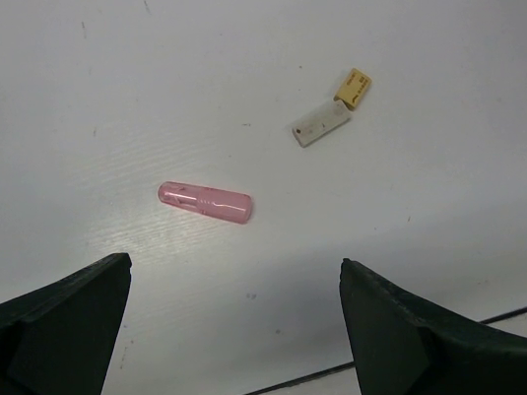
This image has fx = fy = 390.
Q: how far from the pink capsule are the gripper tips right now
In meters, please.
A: Around 0.203 m, I'd say.
